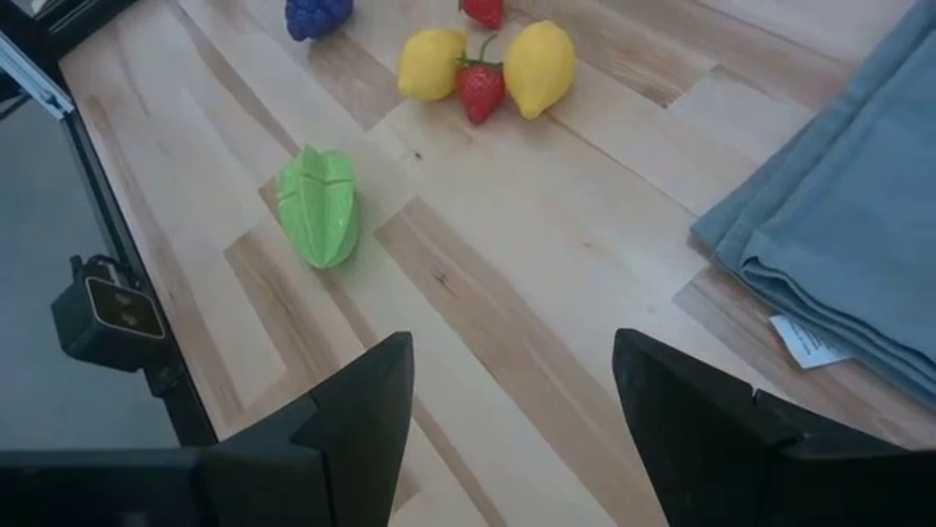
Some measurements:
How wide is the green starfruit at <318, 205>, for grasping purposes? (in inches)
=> 2.0 in
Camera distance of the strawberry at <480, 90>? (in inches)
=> 11.6 in
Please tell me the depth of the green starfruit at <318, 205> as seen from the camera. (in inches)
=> 10.9 in
